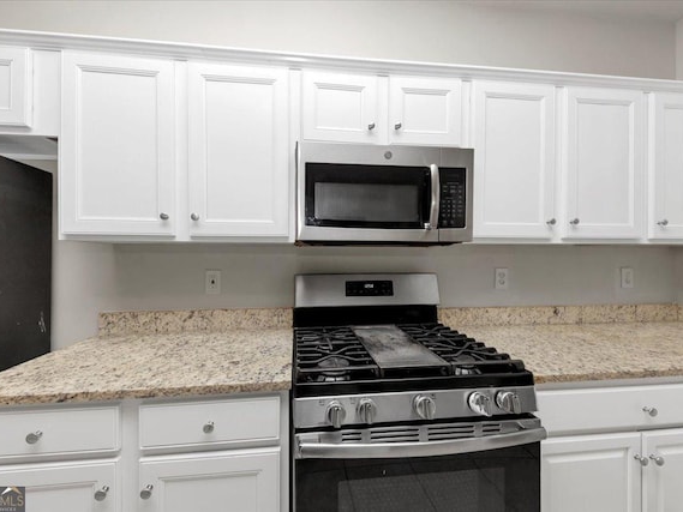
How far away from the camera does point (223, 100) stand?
1.52 meters

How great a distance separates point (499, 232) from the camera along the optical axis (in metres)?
1.72

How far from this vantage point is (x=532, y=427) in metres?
1.17

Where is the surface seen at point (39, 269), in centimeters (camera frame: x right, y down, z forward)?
(-135, 6, 162)

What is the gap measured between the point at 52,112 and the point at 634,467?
2539 millimetres

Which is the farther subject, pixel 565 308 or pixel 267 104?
pixel 565 308

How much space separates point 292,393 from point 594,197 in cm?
166

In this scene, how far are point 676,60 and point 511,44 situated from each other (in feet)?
3.39

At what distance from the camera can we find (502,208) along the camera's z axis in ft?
5.65

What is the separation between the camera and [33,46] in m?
1.40

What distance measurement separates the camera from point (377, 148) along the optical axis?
1.55 m

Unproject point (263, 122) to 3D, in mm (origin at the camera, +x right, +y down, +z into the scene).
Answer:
(-328, -558, 1542)

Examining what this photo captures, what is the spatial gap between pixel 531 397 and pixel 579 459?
36 centimetres

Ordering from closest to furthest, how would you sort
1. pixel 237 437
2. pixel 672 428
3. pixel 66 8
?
pixel 237 437, pixel 672 428, pixel 66 8

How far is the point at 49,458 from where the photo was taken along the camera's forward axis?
107 centimetres

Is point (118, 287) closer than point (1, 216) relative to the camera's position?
No

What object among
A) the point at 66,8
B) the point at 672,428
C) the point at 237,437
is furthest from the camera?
the point at 66,8

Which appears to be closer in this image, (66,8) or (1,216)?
(1,216)

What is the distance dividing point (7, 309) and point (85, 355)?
13.9 inches

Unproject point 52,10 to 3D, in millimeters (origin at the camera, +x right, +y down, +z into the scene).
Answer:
(-1379, -1173, 1729)

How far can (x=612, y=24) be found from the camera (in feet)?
7.19

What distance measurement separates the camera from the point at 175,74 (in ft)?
4.88

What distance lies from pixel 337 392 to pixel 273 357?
14.1 inches
